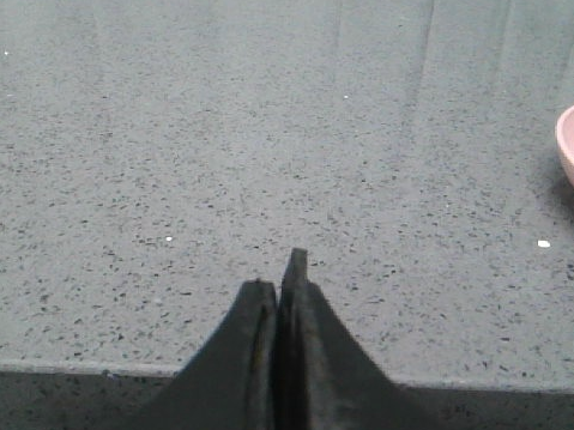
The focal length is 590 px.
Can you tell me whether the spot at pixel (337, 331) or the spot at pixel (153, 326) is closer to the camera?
the spot at pixel (337, 331)

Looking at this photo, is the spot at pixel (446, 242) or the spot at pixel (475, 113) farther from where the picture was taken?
the spot at pixel (475, 113)

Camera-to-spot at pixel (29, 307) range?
21.0 centimeters

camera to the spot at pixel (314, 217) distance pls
26.7 centimeters

